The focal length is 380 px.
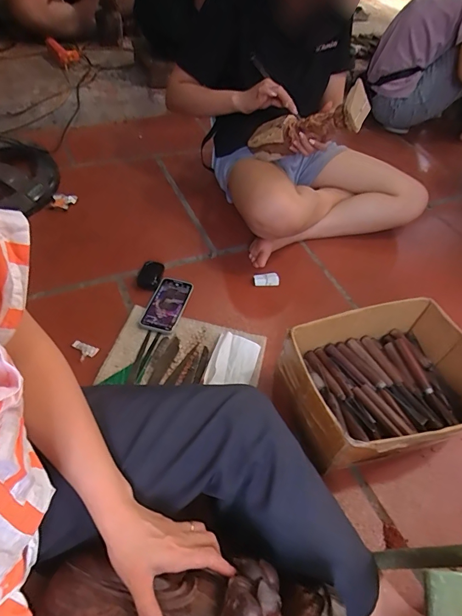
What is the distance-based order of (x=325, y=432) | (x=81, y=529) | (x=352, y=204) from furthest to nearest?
(x=352, y=204)
(x=325, y=432)
(x=81, y=529)

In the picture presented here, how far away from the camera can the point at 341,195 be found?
1.108 m

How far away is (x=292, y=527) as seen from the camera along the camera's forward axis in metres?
0.458

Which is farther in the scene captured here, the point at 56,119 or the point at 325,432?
the point at 56,119

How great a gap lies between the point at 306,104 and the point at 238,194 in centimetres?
32.4

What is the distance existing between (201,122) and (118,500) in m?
1.274

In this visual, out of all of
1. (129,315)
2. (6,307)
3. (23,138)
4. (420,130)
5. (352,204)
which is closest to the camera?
(6,307)

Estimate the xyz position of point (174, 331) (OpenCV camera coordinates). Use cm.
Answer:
(-12.2, 5.1, 81.6)

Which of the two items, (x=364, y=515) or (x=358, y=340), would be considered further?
(x=358, y=340)

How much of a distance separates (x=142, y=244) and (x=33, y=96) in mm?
650

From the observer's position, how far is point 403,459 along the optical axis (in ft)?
2.262

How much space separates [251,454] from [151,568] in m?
0.154

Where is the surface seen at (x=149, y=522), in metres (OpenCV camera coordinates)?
(-0.089, 0.234, 0.416)

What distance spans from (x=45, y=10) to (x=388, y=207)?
1420 mm

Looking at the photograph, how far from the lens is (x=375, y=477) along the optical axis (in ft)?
2.194

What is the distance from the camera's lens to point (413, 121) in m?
1.410

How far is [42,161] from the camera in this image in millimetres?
1098

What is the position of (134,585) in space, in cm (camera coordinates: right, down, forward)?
(-9.5, 27.3, 37.5)

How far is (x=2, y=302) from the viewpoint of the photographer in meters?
0.300

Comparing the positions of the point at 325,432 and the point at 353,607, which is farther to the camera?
the point at 325,432

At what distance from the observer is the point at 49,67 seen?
52.34 inches

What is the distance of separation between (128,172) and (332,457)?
0.992 m

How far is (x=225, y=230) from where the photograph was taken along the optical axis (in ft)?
3.681
